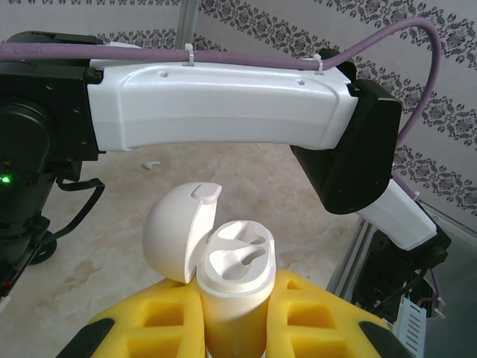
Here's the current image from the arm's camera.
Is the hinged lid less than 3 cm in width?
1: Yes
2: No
1
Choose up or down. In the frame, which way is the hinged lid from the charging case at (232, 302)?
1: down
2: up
2
